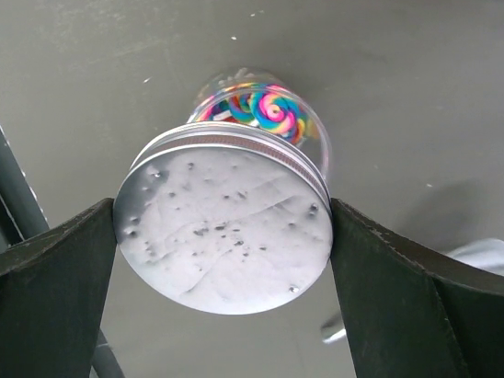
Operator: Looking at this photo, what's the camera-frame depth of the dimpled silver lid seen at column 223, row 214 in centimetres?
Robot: Looks like 12.5 cm.
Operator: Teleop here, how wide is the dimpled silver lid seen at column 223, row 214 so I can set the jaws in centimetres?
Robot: Close to 7.6 cm.
